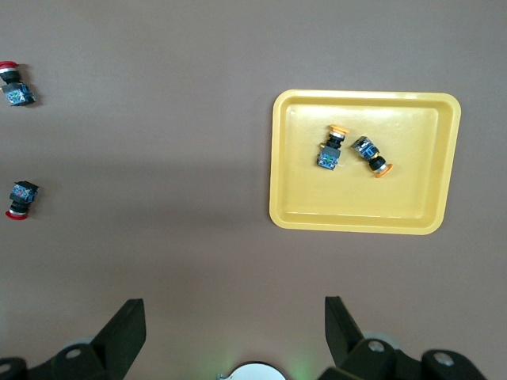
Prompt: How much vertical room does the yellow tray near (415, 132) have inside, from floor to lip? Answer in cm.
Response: 2.2

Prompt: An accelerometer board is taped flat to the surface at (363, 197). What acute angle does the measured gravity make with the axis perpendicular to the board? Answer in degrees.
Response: 1

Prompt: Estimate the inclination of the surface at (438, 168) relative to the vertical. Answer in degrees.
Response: 40

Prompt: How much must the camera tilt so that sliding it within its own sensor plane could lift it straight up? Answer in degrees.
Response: 76

